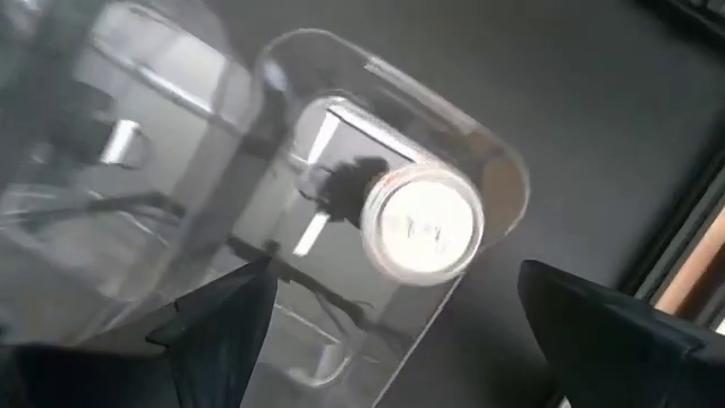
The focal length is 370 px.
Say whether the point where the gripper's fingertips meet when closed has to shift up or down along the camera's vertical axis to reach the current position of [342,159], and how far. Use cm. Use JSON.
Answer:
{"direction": "up", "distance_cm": 5.7}

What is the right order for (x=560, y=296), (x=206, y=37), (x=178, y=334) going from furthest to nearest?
(x=206, y=37) → (x=560, y=296) → (x=178, y=334)

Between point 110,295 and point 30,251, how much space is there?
0.254 feet

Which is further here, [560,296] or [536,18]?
[536,18]

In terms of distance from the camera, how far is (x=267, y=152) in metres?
0.30

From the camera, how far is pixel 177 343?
6.0cm

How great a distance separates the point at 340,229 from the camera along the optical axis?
309 millimetres

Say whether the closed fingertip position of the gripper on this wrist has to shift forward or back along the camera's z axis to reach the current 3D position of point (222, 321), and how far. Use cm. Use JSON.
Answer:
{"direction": "back", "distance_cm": 3.5}

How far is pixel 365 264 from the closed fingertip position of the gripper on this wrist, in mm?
205

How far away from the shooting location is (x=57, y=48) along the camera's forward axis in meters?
0.30

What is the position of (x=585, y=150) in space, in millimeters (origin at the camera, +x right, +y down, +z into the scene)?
(184, -46, 303)

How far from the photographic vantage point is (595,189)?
0.31m

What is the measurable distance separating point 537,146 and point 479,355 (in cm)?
18.5

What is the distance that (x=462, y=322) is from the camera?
317 millimetres

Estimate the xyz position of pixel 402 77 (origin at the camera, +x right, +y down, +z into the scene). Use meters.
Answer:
(0.032, -0.104, 0.298)

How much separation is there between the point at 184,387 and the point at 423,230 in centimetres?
13.4

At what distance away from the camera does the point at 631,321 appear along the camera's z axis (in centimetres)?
6.7

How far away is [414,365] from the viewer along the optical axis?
0.32m

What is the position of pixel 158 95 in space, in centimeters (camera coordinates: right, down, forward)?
(-16.9, -9.0, 29.9)

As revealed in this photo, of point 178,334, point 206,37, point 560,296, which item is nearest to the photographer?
point 178,334

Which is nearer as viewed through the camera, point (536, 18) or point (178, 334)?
point (178, 334)

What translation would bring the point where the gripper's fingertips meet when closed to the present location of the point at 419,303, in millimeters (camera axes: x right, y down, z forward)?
(38, 65, 206)

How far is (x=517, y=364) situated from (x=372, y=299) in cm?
14.1

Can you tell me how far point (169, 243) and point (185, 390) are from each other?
0.926ft

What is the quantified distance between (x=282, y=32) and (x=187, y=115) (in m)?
0.10

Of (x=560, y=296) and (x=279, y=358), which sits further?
(x=279, y=358)

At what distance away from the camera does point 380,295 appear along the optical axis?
31.4 cm
